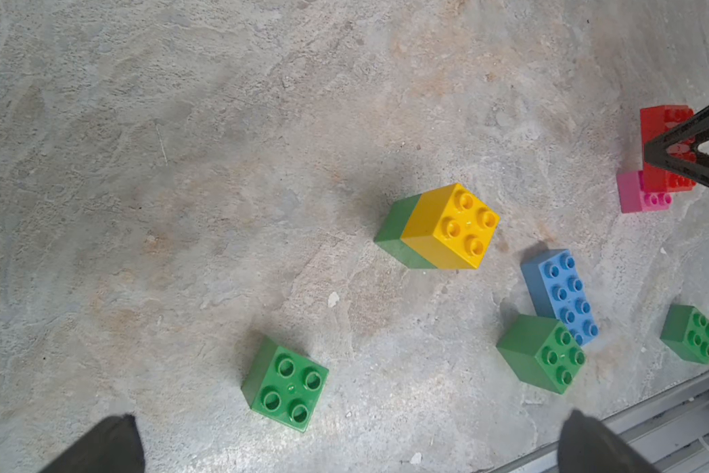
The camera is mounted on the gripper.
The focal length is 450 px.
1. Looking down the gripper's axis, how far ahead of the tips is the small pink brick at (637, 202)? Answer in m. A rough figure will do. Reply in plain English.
For the fingertips to be even with the small pink brick at (637, 202), the arm must advance 0.25 m.
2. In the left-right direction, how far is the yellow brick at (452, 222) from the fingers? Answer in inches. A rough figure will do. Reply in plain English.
The lateral offset of the yellow brick at (452, 222) from the gripper fingertips is 2 in right.
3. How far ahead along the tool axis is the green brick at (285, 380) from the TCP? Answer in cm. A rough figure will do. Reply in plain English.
Along the gripper's pointing direction, the green brick at (285, 380) lies ahead of the fingertips by 10 cm.
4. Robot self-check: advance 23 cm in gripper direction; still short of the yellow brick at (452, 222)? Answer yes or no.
No
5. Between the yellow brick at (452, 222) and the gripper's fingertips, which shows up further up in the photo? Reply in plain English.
The yellow brick at (452, 222) is further up in the photo.
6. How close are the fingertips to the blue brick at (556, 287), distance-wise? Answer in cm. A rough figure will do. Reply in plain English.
The gap from the gripper tips to the blue brick at (556, 287) is around 27 cm.
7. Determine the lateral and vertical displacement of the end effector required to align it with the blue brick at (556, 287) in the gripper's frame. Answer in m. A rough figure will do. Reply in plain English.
The in-plane displacement from the gripper axis to the blue brick at (556, 287) amounts to 0.14 m right and 0.12 m down.
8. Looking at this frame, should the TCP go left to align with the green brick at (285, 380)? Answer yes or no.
Yes
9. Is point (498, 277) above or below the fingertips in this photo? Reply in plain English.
Point (498, 277) appears above the fingertips in the photo.
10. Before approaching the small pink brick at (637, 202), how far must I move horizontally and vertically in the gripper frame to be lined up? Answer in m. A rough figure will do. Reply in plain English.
To line the gripper up with the small pink brick at (637, 202) in its own frame, it should move 0.23 m right and 0.09 m down.
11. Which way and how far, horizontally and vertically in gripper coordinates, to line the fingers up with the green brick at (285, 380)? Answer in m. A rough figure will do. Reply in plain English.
Aligning the claw with the green brick at (285, 380) in the gripper's frame takes 0.03 m left and 0.10 m down.
